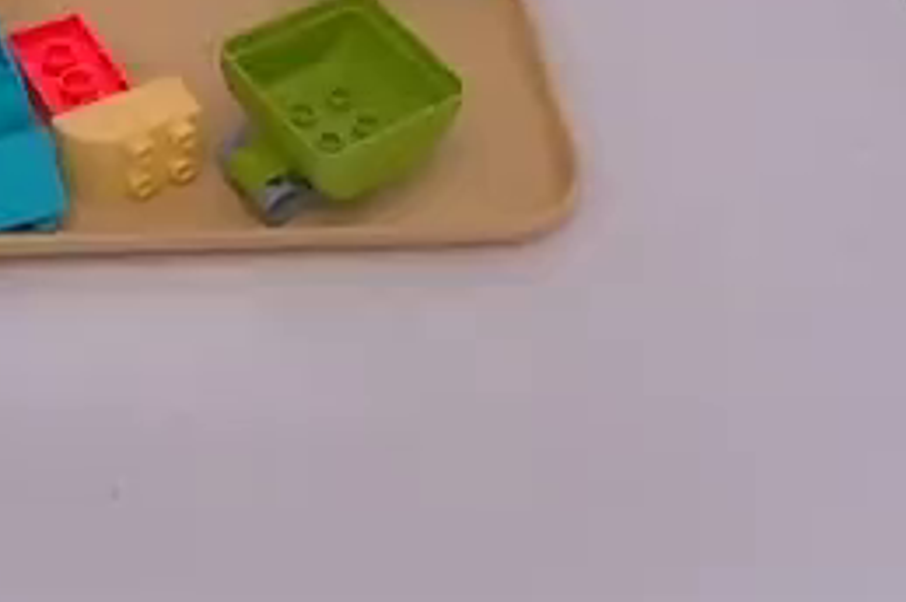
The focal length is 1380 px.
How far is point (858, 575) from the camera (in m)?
0.409
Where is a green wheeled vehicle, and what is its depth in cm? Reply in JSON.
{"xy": [348, 103], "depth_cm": 48.7}
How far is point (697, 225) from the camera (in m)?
0.497
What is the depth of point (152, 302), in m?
0.457
